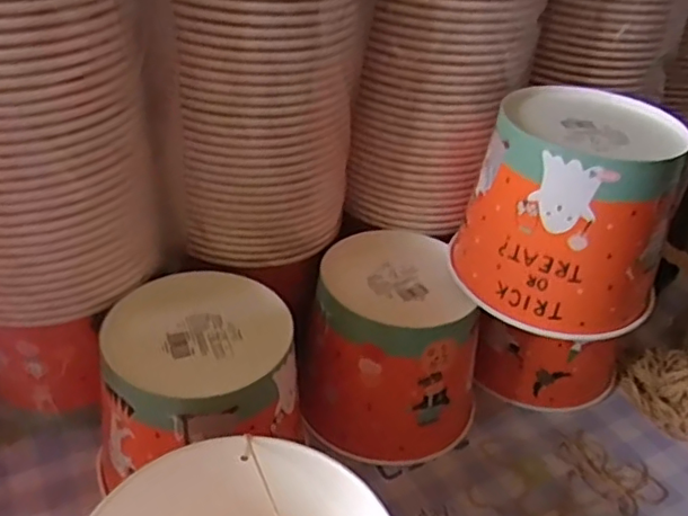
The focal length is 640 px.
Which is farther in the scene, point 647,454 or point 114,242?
point 647,454

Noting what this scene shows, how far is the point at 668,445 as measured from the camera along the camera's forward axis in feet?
1.891

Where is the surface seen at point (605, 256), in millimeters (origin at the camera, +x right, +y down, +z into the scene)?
(177, -1, 435)

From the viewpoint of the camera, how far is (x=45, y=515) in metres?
0.468

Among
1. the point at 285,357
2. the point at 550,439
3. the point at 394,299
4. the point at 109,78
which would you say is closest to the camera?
the point at 109,78

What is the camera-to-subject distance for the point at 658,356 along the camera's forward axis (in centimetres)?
63.2

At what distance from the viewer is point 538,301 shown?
463 millimetres

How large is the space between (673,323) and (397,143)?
15.83 inches

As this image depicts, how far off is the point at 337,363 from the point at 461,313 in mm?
104

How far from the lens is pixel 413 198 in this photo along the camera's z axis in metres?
0.558

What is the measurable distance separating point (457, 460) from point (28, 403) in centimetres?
34.6

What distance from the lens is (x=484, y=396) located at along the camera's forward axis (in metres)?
0.601

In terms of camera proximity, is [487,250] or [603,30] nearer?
[487,250]

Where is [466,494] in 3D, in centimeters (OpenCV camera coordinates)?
(9.8, 18.9, 51.7)

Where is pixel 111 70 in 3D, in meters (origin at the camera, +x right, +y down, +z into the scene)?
(-0.138, -0.111, 0.378)

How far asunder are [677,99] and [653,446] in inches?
16.64

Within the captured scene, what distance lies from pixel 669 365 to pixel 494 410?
0.176m

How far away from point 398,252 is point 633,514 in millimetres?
280

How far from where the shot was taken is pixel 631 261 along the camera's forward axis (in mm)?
441

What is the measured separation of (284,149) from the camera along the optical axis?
45.7 centimetres

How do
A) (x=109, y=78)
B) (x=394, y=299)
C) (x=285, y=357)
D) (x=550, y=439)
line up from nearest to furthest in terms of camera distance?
(x=109, y=78) → (x=285, y=357) → (x=394, y=299) → (x=550, y=439)

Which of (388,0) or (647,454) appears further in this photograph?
(647,454)

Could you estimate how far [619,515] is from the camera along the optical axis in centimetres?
51.3
